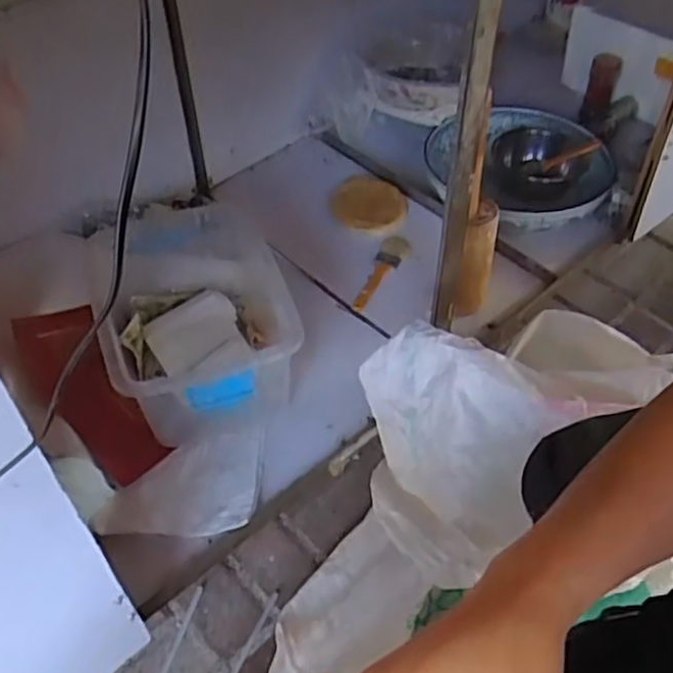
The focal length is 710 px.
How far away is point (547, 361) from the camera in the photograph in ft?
3.178

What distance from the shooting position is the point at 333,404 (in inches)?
40.34

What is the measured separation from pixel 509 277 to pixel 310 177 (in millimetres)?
445

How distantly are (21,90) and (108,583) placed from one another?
2.019ft

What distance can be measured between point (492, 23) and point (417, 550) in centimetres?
52.3

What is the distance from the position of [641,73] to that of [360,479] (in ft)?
2.842

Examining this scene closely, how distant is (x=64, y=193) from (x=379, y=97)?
57.1 cm

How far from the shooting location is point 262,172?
4.482 ft

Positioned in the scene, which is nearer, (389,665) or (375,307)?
(389,665)

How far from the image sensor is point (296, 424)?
100.6 cm

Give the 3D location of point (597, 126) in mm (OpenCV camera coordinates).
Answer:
(489, -393, 1320)

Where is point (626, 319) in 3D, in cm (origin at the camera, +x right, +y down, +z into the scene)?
(49.7, -2.9, 120.0)

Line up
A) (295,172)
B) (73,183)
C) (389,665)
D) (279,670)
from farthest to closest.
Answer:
(295,172)
(73,183)
(279,670)
(389,665)

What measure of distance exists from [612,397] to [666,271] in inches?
27.40

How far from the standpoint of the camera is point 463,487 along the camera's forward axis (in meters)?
0.730

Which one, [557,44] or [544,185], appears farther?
[557,44]

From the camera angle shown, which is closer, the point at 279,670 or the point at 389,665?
the point at 389,665

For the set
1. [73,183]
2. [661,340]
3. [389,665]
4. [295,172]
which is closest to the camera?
[389,665]

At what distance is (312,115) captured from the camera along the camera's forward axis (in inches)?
52.83

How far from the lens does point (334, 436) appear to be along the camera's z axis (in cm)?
99.7

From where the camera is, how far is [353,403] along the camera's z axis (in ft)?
3.361

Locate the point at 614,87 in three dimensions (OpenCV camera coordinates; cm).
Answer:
(49.9, -44.7, 126.6)

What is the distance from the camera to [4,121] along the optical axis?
911 mm
